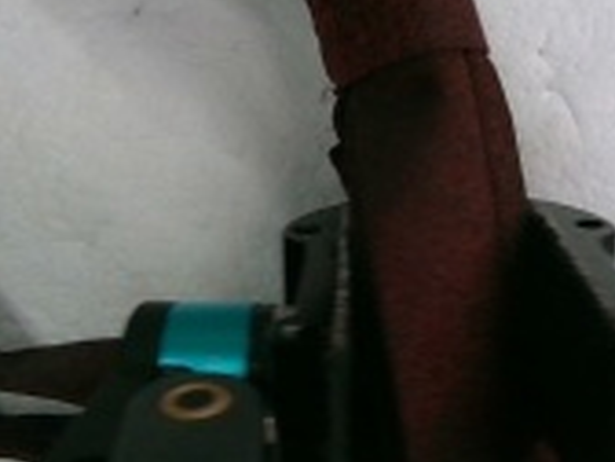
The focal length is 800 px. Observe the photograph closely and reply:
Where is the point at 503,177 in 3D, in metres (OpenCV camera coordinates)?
(0.022, -0.006, 0.088)

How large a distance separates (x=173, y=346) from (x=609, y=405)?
0.136 ft

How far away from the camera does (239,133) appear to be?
11.4cm

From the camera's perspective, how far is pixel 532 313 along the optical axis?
0.087 meters

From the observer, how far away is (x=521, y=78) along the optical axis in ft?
0.389

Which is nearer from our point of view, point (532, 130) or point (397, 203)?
point (397, 203)

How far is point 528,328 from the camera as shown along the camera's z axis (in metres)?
0.087

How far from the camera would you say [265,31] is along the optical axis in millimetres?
116

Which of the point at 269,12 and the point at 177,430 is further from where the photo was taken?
the point at 269,12

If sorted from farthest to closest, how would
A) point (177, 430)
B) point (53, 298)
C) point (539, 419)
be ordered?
point (53, 298), point (539, 419), point (177, 430)

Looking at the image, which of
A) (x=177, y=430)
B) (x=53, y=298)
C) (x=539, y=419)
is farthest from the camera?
(x=53, y=298)

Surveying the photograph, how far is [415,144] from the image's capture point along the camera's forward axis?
0.088m

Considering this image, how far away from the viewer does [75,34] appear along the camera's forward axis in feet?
0.374

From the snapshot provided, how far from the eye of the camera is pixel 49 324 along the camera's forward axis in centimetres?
10.9

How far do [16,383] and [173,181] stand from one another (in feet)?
0.110

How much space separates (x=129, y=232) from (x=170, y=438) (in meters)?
0.052

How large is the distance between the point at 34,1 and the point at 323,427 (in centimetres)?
7.7

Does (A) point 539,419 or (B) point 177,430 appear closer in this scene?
(B) point 177,430

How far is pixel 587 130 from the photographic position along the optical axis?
0.118 meters

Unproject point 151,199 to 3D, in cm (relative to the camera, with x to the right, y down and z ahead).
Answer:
(-2.1, -0.4, 11.2)

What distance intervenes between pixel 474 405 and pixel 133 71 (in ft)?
0.216

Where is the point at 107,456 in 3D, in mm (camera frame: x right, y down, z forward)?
(-17, 19, 69)

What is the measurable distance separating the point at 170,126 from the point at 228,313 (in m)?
0.041
